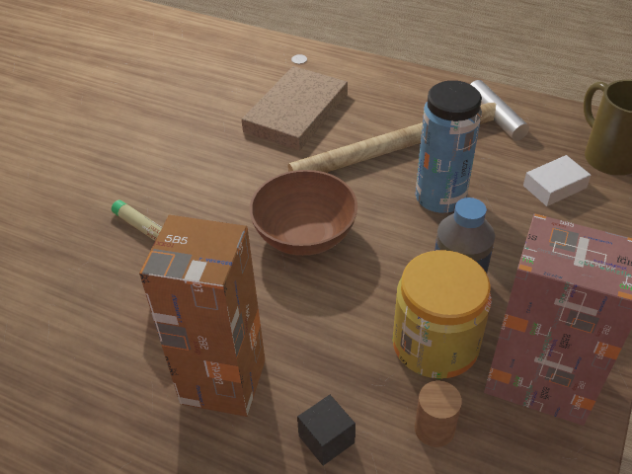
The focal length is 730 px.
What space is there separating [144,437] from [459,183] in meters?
0.440

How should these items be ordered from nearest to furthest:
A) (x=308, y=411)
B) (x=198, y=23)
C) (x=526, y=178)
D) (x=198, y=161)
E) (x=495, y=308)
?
(x=308, y=411)
(x=495, y=308)
(x=526, y=178)
(x=198, y=161)
(x=198, y=23)

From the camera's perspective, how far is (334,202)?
864mm

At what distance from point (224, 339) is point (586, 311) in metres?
0.292

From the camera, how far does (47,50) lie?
1.143 m

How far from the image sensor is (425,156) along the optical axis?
82.4cm

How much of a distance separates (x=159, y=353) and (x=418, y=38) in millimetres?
1982

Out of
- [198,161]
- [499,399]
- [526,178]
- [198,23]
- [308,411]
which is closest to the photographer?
[308,411]

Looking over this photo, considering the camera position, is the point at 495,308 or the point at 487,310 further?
the point at 495,308

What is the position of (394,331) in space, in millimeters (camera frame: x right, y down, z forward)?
(78, 94, 721)

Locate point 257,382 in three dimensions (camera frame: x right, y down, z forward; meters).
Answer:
(-0.058, 0.143, 0.714)

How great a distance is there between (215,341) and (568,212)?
481mm

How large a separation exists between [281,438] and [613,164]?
0.539m

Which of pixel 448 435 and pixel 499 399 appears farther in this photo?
pixel 499 399

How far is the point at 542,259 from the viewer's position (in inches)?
22.69

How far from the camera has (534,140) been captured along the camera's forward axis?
96.4 cm

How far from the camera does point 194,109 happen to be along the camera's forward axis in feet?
3.378

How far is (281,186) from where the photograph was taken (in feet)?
2.842

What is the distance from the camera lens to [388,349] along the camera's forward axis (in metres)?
0.743

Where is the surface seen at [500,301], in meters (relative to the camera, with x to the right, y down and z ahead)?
(0.198, 0.070, 0.781)

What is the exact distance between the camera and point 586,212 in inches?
34.23

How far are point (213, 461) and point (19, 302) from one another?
299 mm

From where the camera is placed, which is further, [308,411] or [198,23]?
[198,23]
